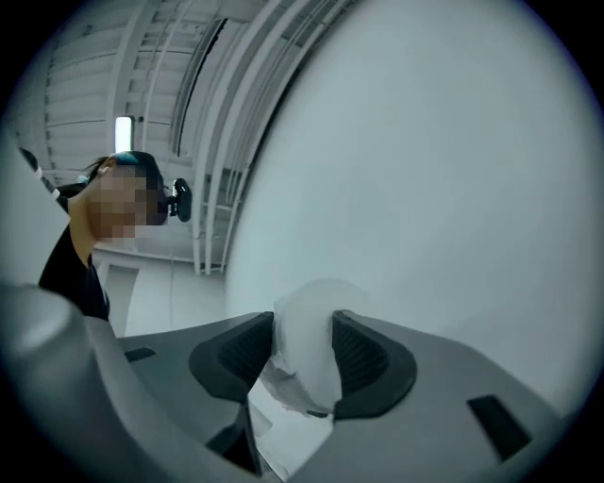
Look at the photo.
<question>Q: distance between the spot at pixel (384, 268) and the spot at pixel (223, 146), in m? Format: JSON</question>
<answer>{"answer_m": 1.333}</answer>
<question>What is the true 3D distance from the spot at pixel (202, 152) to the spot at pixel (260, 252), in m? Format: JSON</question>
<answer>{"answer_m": 1.018}</answer>
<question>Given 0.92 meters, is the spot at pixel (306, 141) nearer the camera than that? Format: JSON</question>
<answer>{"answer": true}</answer>
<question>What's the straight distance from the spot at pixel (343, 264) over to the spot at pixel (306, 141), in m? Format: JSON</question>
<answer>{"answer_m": 0.416}</answer>
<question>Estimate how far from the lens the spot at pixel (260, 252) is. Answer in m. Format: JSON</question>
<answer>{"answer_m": 0.654}</answer>
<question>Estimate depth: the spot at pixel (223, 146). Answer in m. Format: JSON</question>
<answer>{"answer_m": 0.937}</answer>
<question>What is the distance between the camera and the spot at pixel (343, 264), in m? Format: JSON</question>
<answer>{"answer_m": 0.244}</answer>
